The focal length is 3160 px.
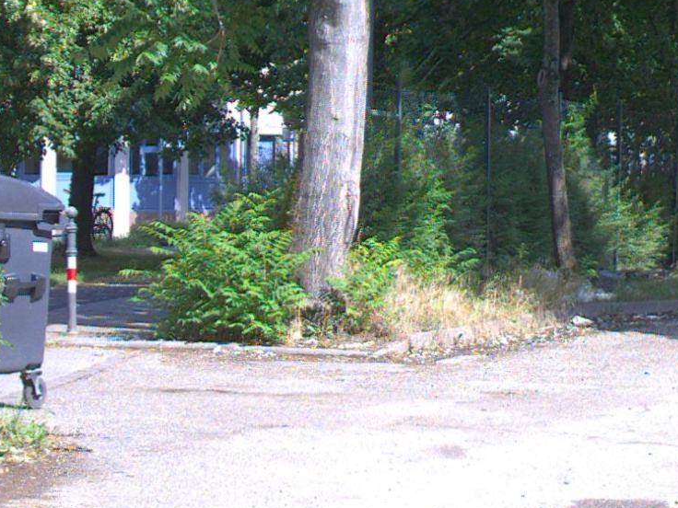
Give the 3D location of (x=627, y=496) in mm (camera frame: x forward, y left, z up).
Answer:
(16563, -1514, -1265)

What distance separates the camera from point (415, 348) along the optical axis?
25.0 m

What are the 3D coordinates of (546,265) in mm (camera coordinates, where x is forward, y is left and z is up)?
(32419, -2134, -113)

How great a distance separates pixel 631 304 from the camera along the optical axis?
32730 millimetres

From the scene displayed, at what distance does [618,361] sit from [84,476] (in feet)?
37.0

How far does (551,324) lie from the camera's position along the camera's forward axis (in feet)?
94.0

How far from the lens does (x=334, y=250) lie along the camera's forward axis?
2518 centimetres

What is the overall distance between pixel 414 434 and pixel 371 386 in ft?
12.3

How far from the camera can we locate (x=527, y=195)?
3149 cm

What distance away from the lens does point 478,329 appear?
26483mm

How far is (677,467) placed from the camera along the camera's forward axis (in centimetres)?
1821

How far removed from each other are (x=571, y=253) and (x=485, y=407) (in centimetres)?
1113

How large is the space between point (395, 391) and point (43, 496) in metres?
8.31

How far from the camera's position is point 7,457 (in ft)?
51.6

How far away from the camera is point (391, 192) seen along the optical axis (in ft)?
91.6

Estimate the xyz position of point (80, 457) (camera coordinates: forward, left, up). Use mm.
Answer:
(17478, 1429, -1121)
